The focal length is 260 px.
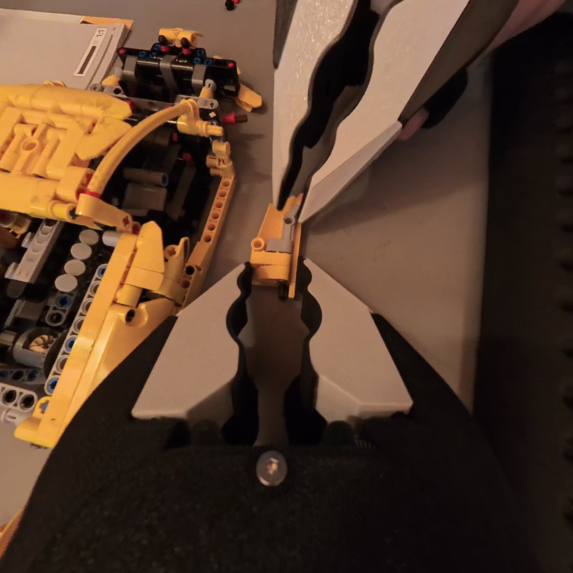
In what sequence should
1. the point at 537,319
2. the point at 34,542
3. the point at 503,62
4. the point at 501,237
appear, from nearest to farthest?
the point at 34,542 → the point at 537,319 → the point at 501,237 → the point at 503,62

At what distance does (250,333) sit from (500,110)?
218mm

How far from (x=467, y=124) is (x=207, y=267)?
7.96 inches

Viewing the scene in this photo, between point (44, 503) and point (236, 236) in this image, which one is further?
point (236, 236)

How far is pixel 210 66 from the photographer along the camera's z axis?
0.571ft

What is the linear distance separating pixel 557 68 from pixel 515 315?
0.552ft

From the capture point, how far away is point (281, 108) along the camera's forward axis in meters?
0.13

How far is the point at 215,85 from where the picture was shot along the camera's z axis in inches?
6.59

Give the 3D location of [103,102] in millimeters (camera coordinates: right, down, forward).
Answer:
(-78, -78, 108)

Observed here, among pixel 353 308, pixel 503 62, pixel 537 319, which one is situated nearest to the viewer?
pixel 353 308

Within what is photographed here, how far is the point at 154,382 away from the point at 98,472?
0.070 feet

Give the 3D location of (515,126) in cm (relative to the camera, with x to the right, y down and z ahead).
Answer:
(14.1, -9.9, 16.6)

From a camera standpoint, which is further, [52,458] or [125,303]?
[125,303]

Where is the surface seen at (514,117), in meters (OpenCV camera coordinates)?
(0.142, -0.105, 0.168)

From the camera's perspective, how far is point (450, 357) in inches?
5.57

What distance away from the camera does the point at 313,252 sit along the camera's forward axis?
0.526 feet

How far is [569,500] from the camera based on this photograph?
0.347 feet

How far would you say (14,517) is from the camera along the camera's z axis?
0.12 m

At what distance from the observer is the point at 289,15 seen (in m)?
0.11

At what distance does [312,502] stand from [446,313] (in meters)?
0.14

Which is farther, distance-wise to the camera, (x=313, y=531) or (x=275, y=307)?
(x=275, y=307)

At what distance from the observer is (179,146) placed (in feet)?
0.51

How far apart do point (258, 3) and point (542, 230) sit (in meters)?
0.28
